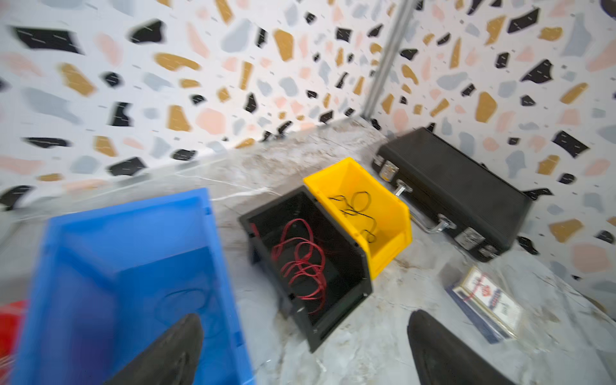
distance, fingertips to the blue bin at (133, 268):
31.3cm
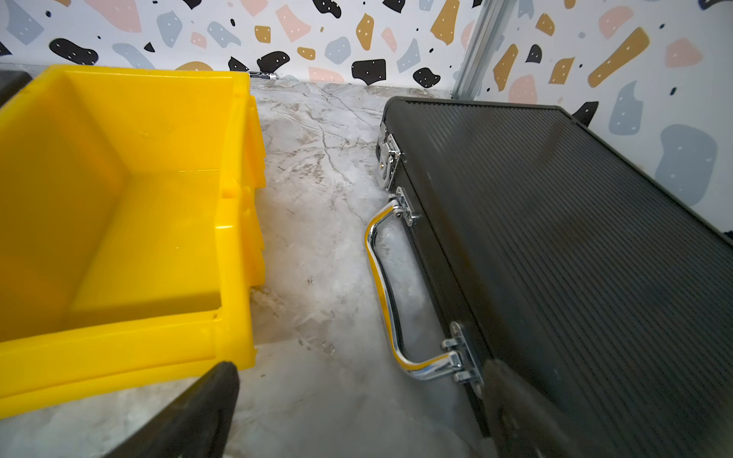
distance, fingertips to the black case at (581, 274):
12.5cm
